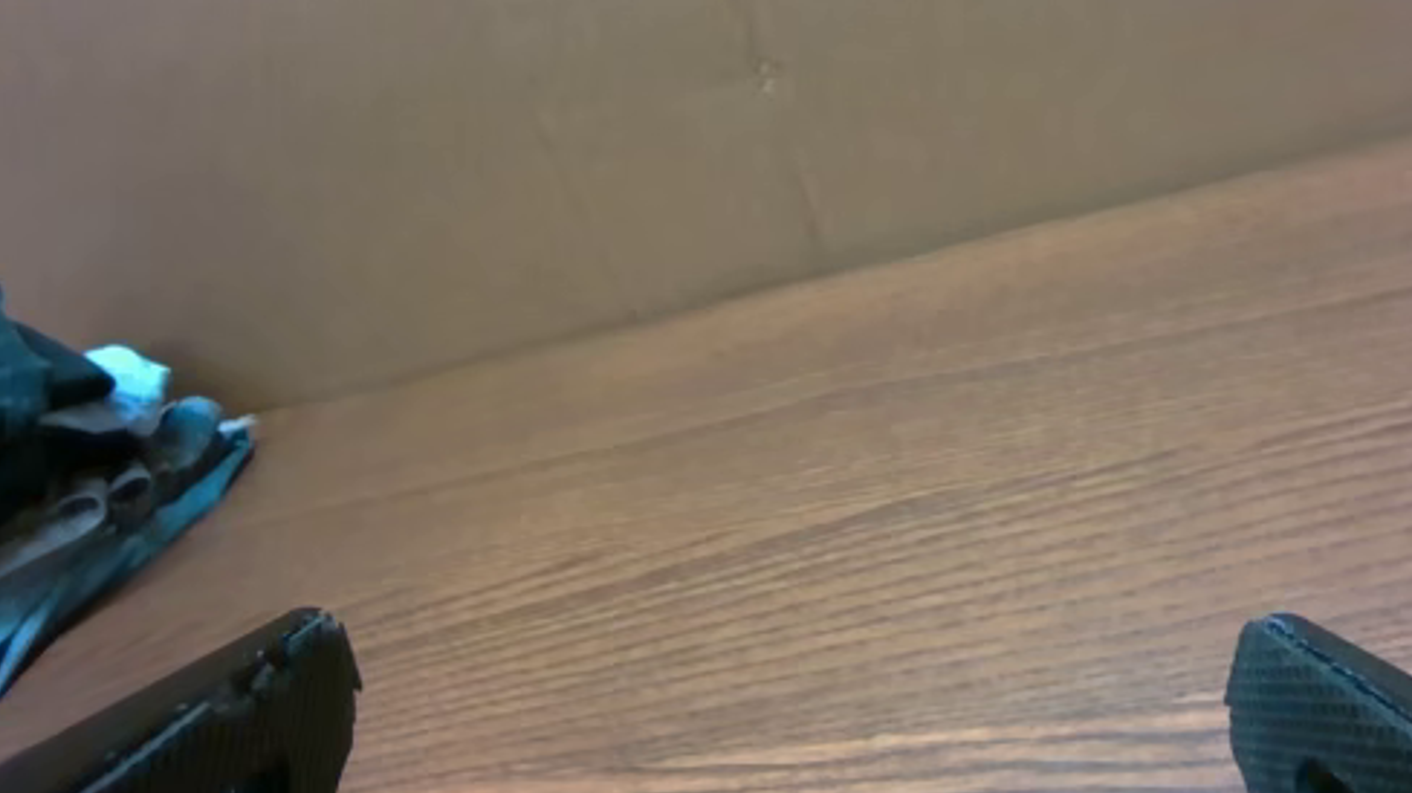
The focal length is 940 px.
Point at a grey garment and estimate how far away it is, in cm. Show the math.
Pixel: (82, 542)
Opposite edges: (26, 515), (99, 598)
Size in the image = √((99 − 26)² + (598 − 515)²) = 111 px
Physical size ≈ 6.6 cm
Distance = focal length × physical size / size in the image = 940 × 6.6 / 111 = 55.9 cm
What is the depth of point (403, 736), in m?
0.38
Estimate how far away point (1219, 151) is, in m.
0.59
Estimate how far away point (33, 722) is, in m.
0.47
